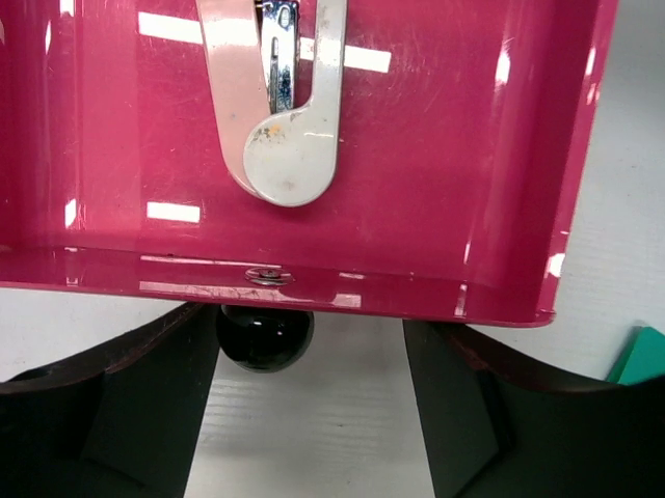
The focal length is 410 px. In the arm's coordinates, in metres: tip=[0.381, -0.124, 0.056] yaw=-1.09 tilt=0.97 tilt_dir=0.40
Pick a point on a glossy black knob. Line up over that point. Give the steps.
Glossy black knob: at (262, 339)
Going straight down, the gripper lands at: (313, 301)
Gap right in the image ≈ -0.017 m
Gap up in the image ≈ -0.011 m
Image right, in the arm's axes = (cos(yaw), sin(yaw)) = (cos(-1.09), sin(-1.09)) = (0.462, -0.887)
Image up, in the arm's axes = (-sin(yaw), cos(yaw)) = (0.887, 0.462)
Move = gap right × image right + gap up × image up = -0.017 × (0.462, -0.887) + (-0.011) × (0.887, 0.462) = (-0.018, 0.010) m
New position = tip + move = (0.381, -0.124) + (-0.018, 0.010) = (0.363, -0.114) m
Distance to move = √((-0.018)² + 0.010²) = 0.021 m
Lined up already (within 0.02 m)? 0.021 ≥ 0.02, so no
